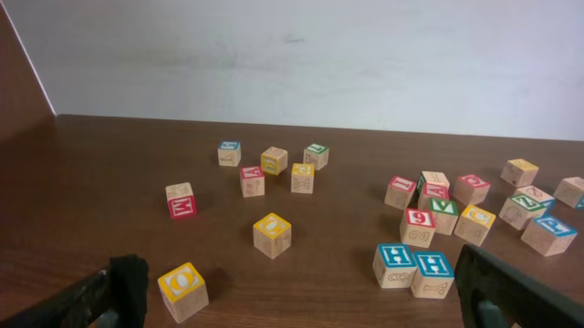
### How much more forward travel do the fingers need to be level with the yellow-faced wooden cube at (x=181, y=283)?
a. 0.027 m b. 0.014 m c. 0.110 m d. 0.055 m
c

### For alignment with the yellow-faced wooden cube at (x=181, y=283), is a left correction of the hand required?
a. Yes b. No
a

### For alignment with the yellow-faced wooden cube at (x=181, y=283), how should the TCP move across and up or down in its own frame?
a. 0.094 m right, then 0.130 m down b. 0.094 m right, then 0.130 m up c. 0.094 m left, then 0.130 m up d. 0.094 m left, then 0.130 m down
d

